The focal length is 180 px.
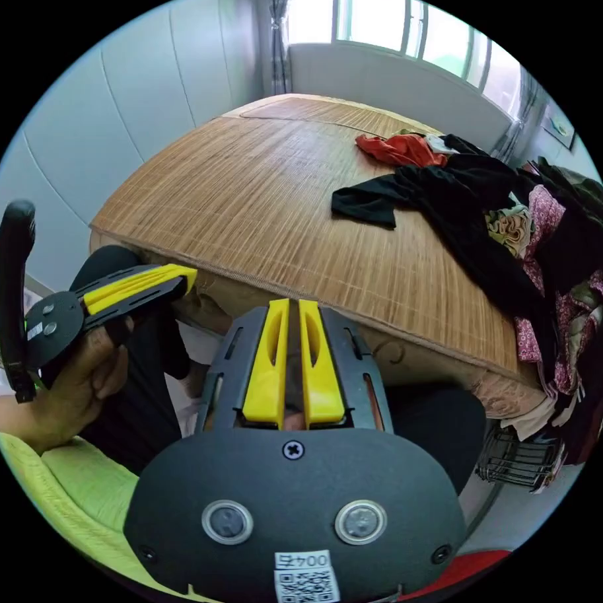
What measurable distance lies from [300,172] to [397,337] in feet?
1.740

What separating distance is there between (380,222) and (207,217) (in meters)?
0.441

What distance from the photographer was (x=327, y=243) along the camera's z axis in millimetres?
382

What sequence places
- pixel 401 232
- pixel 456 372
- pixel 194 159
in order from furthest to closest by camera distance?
pixel 194 159 → pixel 401 232 → pixel 456 372

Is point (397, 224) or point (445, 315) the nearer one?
point (445, 315)

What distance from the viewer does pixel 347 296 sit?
0.332m

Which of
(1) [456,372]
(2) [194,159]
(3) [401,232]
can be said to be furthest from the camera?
(2) [194,159]

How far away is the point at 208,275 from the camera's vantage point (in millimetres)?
367

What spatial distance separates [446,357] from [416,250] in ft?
0.825

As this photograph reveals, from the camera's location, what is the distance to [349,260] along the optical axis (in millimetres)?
365

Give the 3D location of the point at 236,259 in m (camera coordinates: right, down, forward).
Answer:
(-0.134, -0.089, 0.365)

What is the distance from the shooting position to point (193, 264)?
354mm

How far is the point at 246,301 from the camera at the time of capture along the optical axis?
365 mm

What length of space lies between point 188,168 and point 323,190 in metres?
0.550

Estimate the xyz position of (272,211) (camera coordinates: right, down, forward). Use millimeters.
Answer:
(-71, -221, 422)

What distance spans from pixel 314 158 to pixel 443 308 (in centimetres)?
60.9

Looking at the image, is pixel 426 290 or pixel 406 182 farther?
pixel 406 182

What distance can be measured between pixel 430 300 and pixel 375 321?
0.145m

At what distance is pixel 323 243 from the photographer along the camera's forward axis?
0.382 m

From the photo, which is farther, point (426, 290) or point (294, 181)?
point (294, 181)

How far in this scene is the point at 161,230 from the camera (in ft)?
1.342

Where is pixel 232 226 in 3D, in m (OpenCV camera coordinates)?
(-0.163, -0.181, 0.404)

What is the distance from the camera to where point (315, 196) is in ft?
1.470
